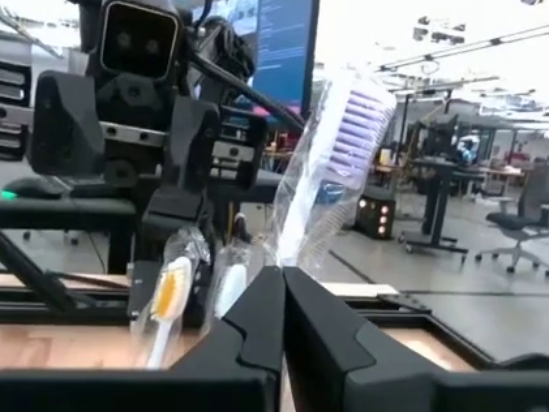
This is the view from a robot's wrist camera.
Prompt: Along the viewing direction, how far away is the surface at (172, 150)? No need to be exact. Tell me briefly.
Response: The depth of the surface at (172, 150) is 22 cm.

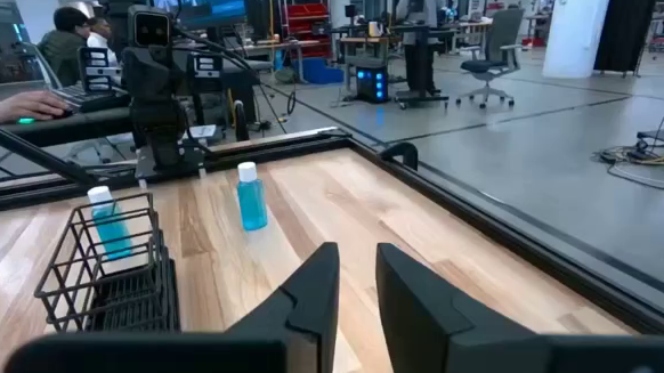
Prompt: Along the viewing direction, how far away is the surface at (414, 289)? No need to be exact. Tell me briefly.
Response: The depth of the surface at (414, 289) is 7 cm.

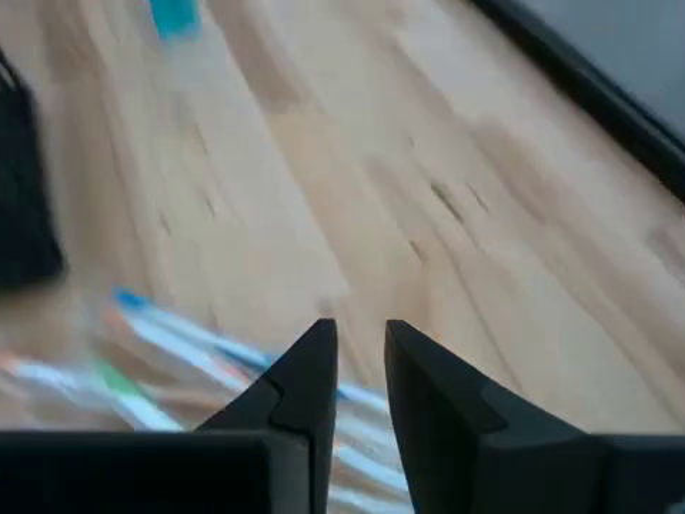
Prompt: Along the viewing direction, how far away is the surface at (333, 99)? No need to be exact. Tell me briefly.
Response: The depth of the surface at (333, 99) is 33 cm.

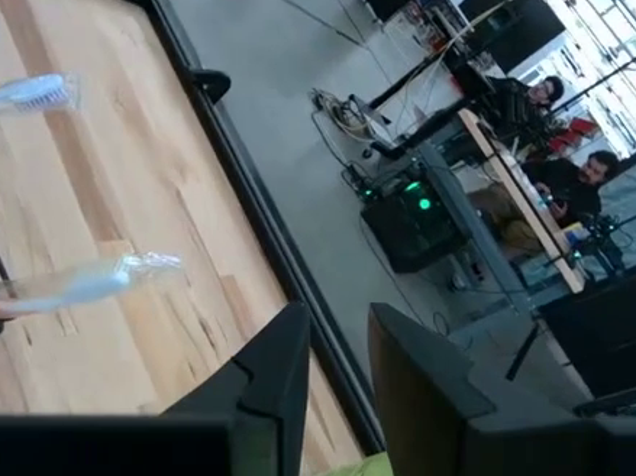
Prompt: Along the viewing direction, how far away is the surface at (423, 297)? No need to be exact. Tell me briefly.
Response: The depth of the surface at (423, 297) is 319 cm.

